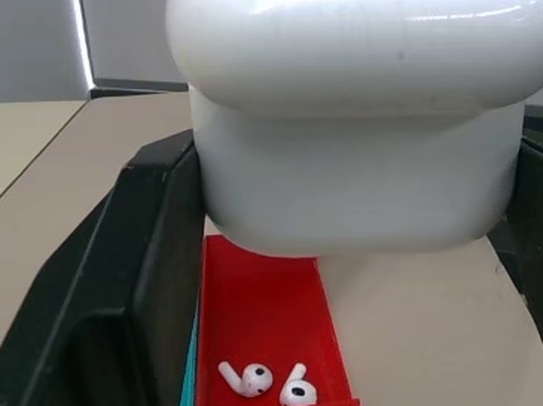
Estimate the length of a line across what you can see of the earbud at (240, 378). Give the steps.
Actual size ≈ 2.3 cm
Endpoints: (223, 378), (270, 380)
Apparent size = √((270 - 223)² + (380 - 378)²) = 47 px
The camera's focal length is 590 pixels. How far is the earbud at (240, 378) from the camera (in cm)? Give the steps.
Distance = focal length · actual size / apparent size = 590 · 2.3 / 47 = 28.9 cm
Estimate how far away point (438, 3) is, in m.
0.070
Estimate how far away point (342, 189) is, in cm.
8.8
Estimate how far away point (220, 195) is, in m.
0.090
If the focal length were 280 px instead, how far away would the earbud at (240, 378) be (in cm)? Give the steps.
Distance = focal length · actual size / apparent size = 280 · 2.3 / 47 = 13.7 cm
